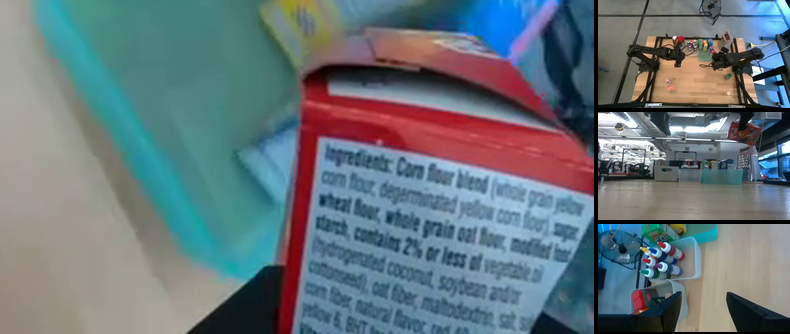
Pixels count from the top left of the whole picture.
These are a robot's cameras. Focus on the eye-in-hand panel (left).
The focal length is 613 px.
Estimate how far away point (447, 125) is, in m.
0.070
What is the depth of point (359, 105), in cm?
7.3
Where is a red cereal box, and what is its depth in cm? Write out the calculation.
Pixel: (439, 263)
Opposite edges: (282, 274), (544, 303)
Span in the image = √((544 − 282)² + (303 − 274)²) = 264 px
True span ≈ 3.2 cm
Depth = focal length × true span ÷ span in the image = 613 × 3.2 ÷ 264 = 7.4 cm
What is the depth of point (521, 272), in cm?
7.1
